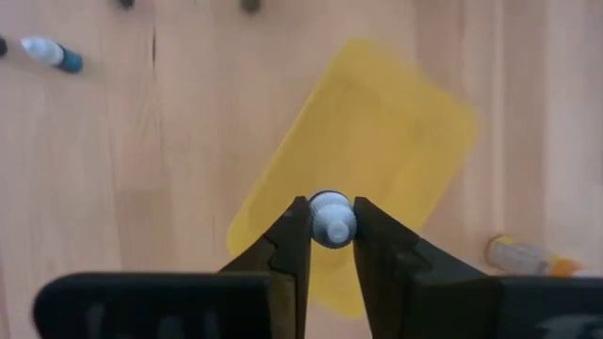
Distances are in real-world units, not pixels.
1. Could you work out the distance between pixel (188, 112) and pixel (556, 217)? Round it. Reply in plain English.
The 3D distance between pixel (188, 112) and pixel (556, 217) comes to 38 cm.
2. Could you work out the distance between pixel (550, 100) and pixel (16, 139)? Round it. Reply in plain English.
The 3D distance between pixel (550, 100) and pixel (16, 139) comes to 50 cm.
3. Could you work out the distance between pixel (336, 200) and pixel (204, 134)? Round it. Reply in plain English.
The 3D distance between pixel (336, 200) and pixel (204, 134) comes to 19 cm.
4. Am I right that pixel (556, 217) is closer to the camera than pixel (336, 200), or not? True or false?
False
